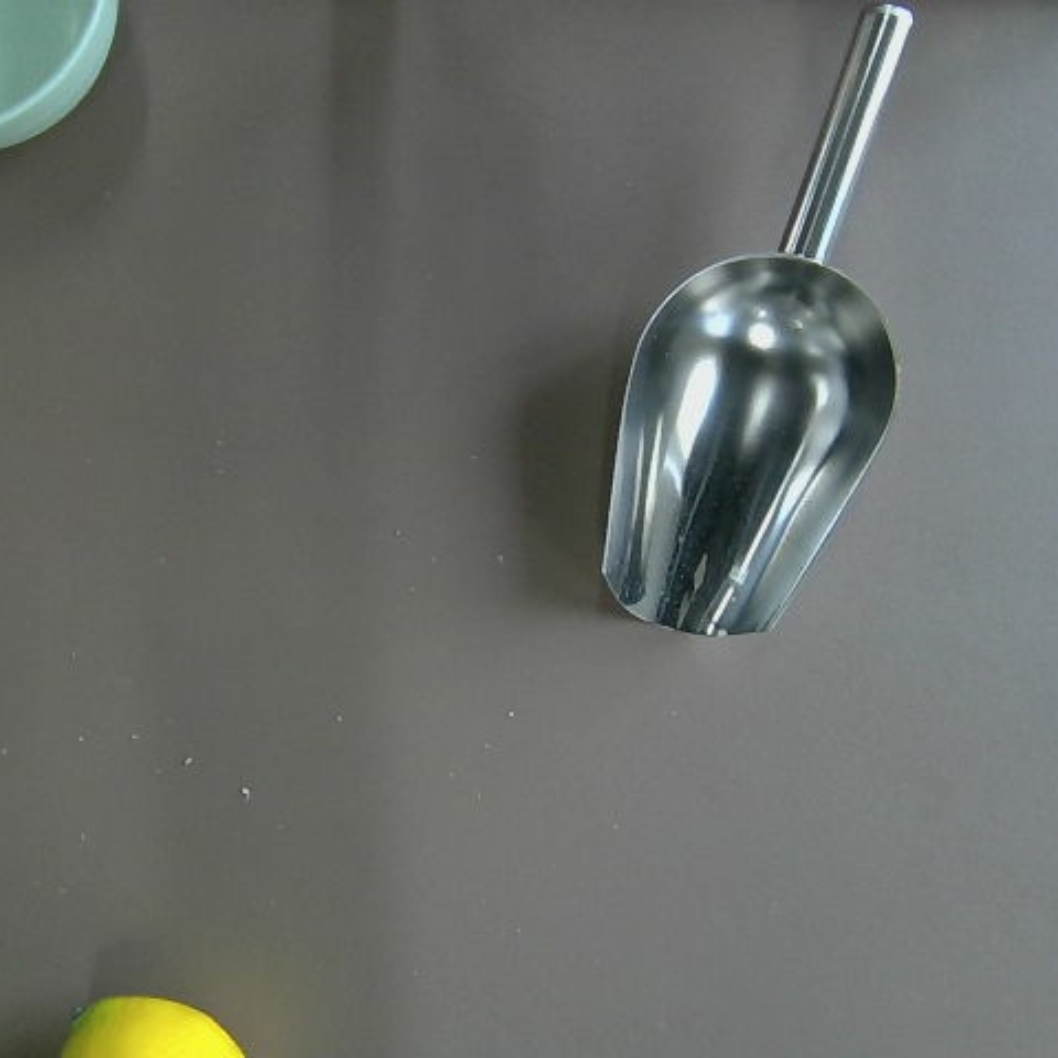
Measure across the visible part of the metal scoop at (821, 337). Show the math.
Actual span ≈ 8.1 cm
Endpoints: (697, 275), (896, 375)
Span in the image = √((896 - 697)² + (375 - 275)²) = 223 px
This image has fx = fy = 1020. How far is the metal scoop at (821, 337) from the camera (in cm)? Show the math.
Depth = focal length · actual span / span in the image = 1020 · 8.1 / 223 = 37.0 cm
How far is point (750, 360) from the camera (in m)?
0.40
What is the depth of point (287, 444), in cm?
42.2
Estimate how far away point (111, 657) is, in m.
0.42
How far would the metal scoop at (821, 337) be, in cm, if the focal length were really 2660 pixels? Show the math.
Depth = focal length · actual span / span in the image = 2660 · 8.1 / 223 = 96.6 cm
